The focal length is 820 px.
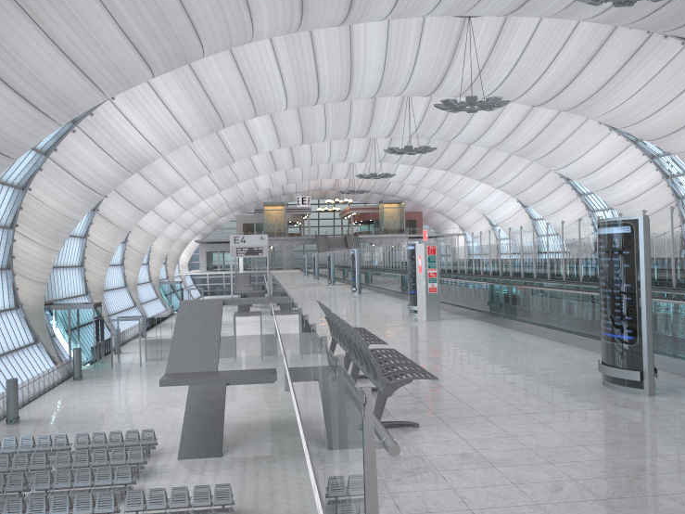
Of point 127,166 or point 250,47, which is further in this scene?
point 127,166

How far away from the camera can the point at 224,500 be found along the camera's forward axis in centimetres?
2085

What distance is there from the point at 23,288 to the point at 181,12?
2475 cm

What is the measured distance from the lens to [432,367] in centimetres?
1114

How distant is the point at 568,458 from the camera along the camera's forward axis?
19.7 feet

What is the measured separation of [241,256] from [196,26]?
9435 mm

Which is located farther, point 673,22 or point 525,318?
point 673,22

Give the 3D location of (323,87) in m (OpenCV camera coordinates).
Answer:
(-1.14, -10.00, 48.59)

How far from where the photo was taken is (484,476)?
18.4 ft

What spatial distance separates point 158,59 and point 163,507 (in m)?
17.3

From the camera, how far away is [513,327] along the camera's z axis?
16290 millimetres

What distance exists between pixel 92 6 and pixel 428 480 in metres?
24.9

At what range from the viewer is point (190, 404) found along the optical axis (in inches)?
1219

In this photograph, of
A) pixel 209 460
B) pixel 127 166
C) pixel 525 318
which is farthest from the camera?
pixel 127 166

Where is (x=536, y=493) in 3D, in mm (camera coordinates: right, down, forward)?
(1230, 1497, 5180)

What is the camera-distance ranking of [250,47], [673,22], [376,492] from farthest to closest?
1. [250,47]
2. [673,22]
3. [376,492]

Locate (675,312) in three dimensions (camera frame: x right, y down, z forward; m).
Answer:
(4.11, 0.68, 9.98)

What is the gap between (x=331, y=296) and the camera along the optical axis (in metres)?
33.1

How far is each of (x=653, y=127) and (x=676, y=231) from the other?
4271 cm

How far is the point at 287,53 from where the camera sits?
44.5 meters

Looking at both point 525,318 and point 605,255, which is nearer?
point 605,255

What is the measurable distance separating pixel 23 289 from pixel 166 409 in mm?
15443

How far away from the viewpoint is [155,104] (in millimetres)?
44807
